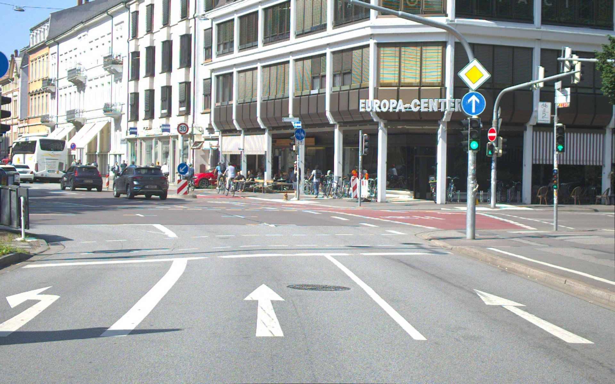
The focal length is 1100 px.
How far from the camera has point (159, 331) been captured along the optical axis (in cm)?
1068

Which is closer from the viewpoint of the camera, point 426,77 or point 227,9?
point 426,77

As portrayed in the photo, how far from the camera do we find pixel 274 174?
230 ft

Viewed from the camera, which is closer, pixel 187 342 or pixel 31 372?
pixel 31 372

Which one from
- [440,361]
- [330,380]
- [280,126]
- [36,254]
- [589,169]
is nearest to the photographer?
[330,380]

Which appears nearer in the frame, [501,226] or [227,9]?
[501,226]

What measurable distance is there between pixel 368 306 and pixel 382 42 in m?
38.4

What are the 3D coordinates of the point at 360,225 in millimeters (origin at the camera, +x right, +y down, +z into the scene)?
(1584, 1080, 31606)

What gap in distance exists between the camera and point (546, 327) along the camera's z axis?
38.4 ft

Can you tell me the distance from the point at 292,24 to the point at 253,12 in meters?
5.61

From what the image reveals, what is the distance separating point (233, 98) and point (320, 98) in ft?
46.5

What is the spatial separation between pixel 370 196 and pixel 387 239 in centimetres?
2390

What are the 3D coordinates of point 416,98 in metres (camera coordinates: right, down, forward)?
(5.04, -4.04, 49.61)

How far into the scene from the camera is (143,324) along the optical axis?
36.8 feet

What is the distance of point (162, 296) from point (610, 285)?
6.23m

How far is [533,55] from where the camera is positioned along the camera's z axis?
50.7 meters

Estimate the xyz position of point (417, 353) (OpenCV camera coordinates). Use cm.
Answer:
(98, 143, 956)

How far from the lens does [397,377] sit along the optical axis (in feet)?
27.3

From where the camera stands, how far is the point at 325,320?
11.6 meters

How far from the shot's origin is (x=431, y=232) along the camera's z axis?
3062 centimetres

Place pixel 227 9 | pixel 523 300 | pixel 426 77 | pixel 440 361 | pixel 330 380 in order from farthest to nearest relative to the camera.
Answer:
pixel 227 9
pixel 426 77
pixel 523 300
pixel 440 361
pixel 330 380

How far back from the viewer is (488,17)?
49.7m

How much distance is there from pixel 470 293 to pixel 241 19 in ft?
180
